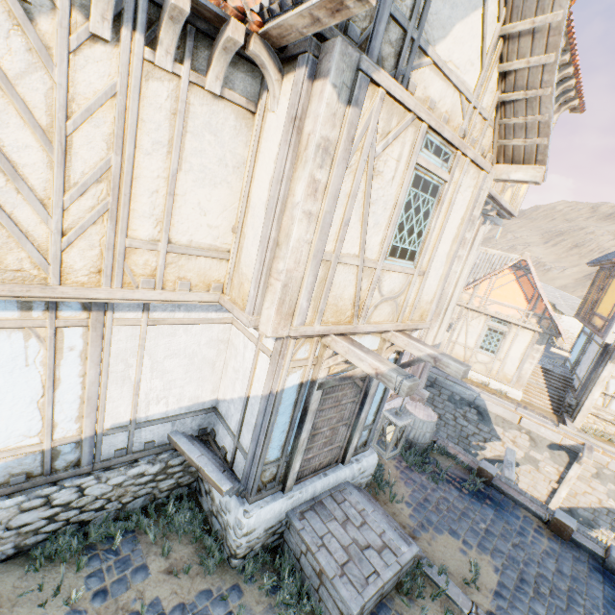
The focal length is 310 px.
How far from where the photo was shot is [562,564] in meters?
6.43

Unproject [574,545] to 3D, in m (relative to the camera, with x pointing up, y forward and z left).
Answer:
(-5.40, 6.99, -6.06)

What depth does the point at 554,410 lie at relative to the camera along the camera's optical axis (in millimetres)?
14016

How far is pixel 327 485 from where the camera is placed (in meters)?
5.71

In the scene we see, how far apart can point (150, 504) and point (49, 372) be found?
9.56ft

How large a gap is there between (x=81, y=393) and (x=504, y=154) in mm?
7799

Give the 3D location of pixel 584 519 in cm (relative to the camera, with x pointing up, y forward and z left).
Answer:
(-817, 1186, -1069)

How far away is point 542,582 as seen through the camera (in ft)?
19.4

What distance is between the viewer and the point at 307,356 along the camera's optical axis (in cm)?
444

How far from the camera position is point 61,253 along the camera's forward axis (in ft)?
9.95

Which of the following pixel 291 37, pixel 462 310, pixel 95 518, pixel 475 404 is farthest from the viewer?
pixel 462 310

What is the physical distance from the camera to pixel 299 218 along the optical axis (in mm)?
3248

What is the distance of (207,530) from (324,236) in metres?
5.31

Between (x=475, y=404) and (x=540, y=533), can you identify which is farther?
(x=475, y=404)

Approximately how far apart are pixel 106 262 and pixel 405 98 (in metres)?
3.77

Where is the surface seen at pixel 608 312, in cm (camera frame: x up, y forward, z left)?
(-21, 1193, -1169)

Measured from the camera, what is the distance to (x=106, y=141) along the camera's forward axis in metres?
2.96

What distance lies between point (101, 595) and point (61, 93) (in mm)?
5934

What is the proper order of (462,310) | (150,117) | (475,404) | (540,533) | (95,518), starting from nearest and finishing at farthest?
1. (150,117)
2. (95,518)
3. (540,533)
4. (475,404)
5. (462,310)

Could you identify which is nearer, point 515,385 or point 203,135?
point 203,135

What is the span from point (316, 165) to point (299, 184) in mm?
255

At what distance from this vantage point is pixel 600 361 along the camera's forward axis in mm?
12820

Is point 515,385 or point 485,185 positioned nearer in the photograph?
point 485,185
